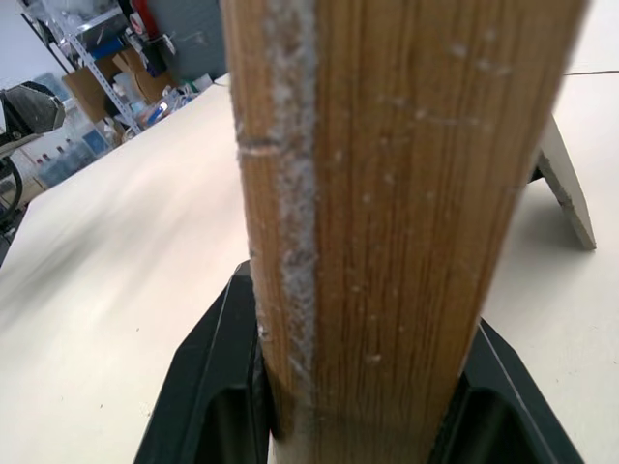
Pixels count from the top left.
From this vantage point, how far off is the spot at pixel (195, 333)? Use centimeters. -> The depth is 6.7 centimeters.
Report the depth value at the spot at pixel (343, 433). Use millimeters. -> Depth: 61 millimeters.
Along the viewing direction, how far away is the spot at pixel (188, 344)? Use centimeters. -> I'd say 6.5 centimeters.
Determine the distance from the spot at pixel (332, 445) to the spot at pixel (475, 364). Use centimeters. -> They're about 2.7 centimeters apart.
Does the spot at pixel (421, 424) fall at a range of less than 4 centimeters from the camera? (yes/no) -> no
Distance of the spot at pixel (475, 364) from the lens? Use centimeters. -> Depth: 6.1 centimeters.
